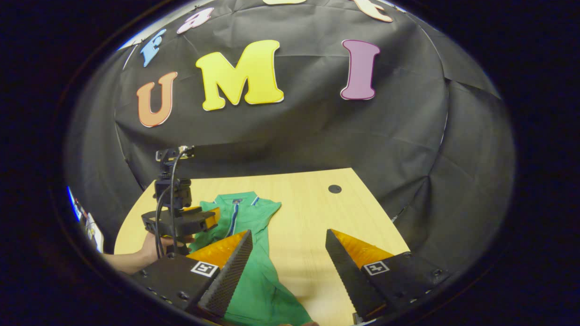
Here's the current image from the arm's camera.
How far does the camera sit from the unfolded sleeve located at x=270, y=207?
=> 19.6 inches
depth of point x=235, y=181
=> 26.1 inches
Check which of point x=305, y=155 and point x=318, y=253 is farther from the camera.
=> Point x=305, y=155
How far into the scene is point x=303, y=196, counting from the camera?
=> 22.2 inches
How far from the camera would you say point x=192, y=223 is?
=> 7.8 inches
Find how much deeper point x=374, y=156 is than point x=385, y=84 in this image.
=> 7.9 inches
